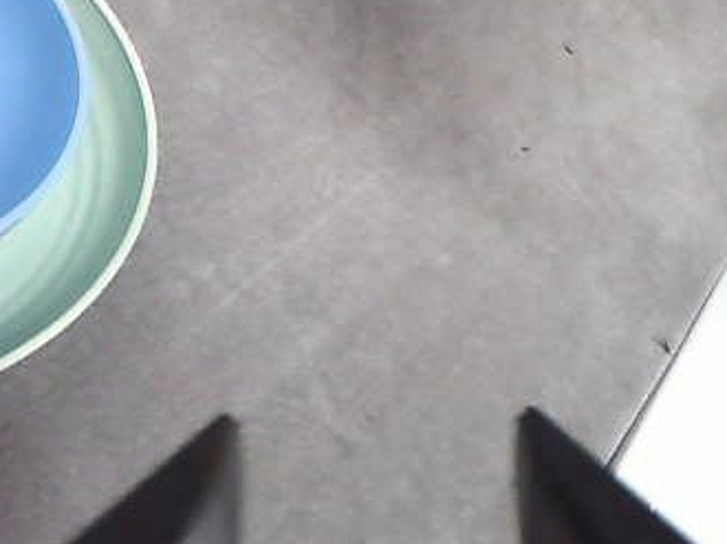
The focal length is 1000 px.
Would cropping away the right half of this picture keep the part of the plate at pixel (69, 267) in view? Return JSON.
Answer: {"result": "yes"}
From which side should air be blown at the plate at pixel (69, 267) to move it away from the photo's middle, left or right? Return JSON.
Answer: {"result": "right"}
